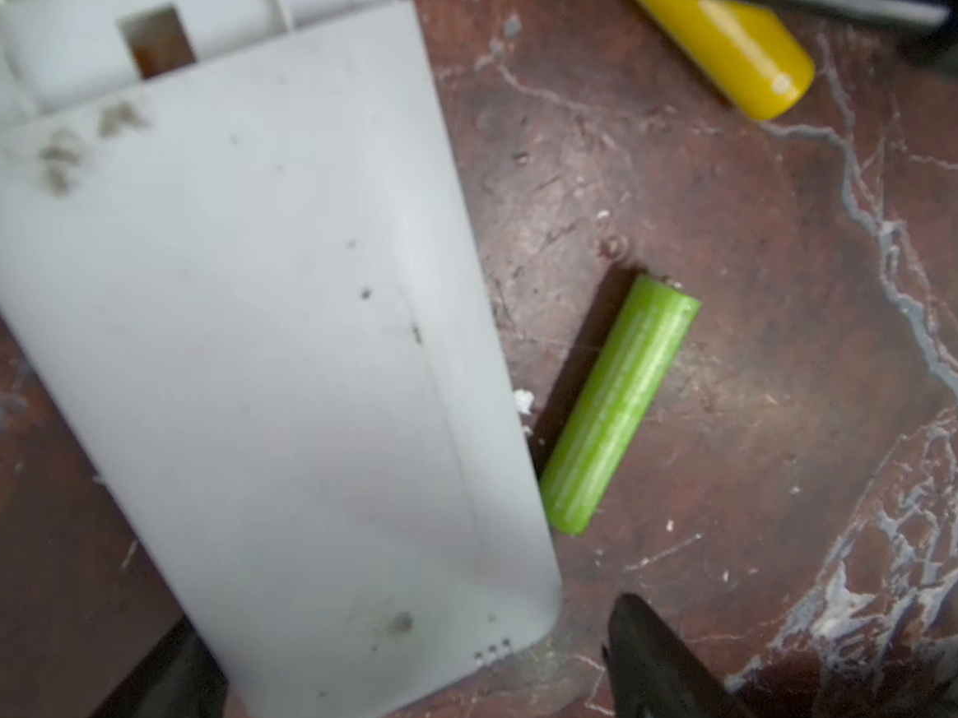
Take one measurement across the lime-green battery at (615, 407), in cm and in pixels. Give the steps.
True span ≈ 1.1 cm
Opposite edges: (580, 390), (642, 420)
Span in pixels = √((642 − 580)² + (420 − 390)²) = 69 px
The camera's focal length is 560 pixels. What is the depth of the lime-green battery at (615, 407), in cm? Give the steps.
Distance = focal length × true span ÷ span in pixels = 560 × 1.1 ÷ 69 = 8.9 cm
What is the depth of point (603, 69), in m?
0.082
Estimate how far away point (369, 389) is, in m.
0.069
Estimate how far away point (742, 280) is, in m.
0.100
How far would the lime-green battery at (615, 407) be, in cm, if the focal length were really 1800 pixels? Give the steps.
Distance = focal length × true span ÷ span in pixels = 1800 × 1.1 ÷ 69 = 28.7 cm
